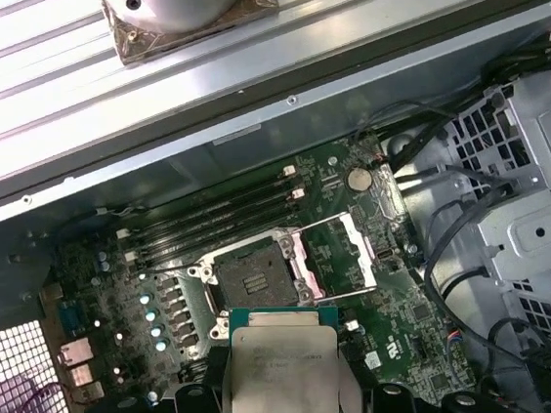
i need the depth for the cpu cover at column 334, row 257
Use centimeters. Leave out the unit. 33.0
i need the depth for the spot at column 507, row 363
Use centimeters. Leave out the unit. 32.0
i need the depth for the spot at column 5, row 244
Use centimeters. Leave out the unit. 23.7
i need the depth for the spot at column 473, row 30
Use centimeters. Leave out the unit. 19.3
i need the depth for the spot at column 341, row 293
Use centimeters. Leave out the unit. 32.7
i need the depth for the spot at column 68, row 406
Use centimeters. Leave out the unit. 28.0
